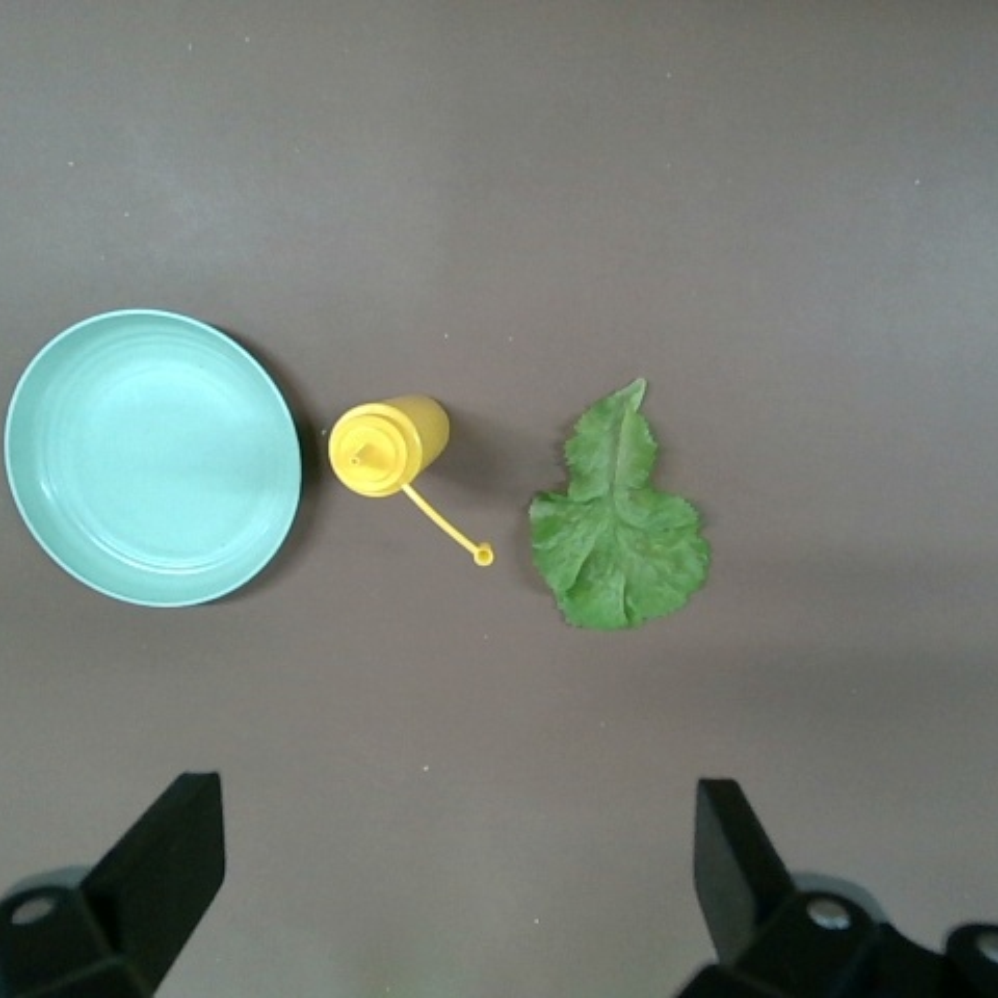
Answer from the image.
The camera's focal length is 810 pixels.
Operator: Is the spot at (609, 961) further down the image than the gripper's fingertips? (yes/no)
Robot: Yes.
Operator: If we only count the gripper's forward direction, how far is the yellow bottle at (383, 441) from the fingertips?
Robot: 241 millimetres.
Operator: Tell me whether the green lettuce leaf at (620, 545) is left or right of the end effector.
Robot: Right.
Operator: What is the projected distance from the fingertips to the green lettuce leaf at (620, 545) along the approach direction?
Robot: 384 millimetres.
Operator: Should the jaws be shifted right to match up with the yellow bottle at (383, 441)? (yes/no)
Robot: No.
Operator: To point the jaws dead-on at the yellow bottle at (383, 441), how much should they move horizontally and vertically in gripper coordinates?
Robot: Left by 54 millimetres, up by 62 millimetres.
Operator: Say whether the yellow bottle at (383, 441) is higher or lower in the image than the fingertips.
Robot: Higher.
